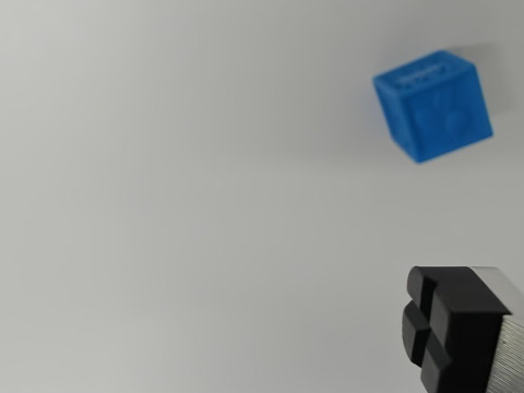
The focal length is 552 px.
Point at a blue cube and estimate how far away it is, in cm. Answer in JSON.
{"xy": [433, 105], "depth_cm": 37.9}
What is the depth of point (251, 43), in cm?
41.2
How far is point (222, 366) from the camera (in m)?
0.51
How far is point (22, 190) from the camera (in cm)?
44.7
